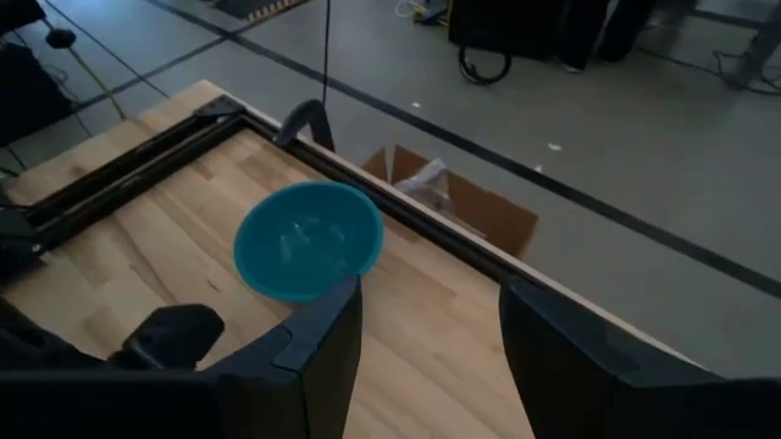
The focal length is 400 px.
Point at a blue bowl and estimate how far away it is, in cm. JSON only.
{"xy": [308, 243], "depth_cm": 46.0}
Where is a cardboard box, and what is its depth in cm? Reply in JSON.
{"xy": [503, 221], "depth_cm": 69.6}
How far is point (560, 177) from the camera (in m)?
1.79
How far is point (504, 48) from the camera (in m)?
2.49
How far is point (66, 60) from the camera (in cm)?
248.5
